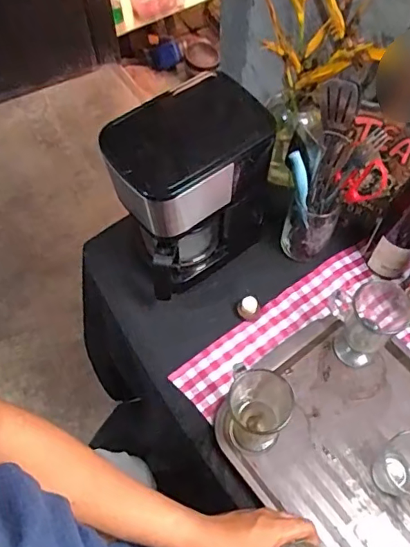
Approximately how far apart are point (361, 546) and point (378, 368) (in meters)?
0.243

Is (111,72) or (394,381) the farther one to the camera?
(111,72)

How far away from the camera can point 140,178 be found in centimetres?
58.6

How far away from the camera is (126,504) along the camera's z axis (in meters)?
0.444

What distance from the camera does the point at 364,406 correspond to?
70.2 cm

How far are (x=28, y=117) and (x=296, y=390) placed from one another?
1.648 metres

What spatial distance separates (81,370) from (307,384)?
0.925 m

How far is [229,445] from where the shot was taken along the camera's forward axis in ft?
2.218

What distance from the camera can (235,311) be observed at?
2.520ft

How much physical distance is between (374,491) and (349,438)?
0.244 ft

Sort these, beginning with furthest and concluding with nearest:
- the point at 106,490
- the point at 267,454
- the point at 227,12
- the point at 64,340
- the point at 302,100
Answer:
the point at 64,340 → the point at 227,12 → the point at 302,100 → the point at 267,454 → the point at 106,490

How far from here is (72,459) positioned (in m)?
0.427

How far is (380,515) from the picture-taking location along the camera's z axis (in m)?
0.633

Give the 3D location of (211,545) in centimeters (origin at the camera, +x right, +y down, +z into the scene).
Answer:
(0.6, 26.2, 47.4)

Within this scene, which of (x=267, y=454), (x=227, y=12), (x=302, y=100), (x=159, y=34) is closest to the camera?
(x=267, y=454)

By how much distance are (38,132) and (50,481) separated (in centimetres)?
176.7

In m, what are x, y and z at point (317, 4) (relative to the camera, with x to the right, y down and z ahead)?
(0.163, -0.387, 0.729)

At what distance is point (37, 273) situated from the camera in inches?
65.15

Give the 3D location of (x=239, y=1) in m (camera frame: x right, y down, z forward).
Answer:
(0.070, -0.543, 1.024)

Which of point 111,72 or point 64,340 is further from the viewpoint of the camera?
point 111,72

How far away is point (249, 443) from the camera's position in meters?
0.670

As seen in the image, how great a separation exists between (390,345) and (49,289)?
114.0 cm
